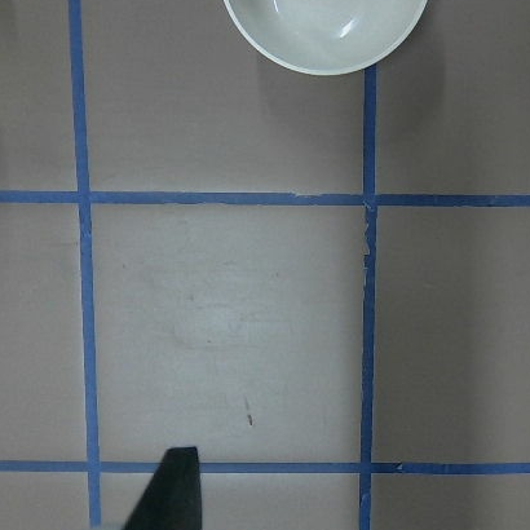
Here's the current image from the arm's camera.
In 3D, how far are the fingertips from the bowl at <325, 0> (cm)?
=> Around 41.4 cm.
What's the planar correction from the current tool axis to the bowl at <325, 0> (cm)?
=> 1.9 cm to the left; 21.8 cm up.
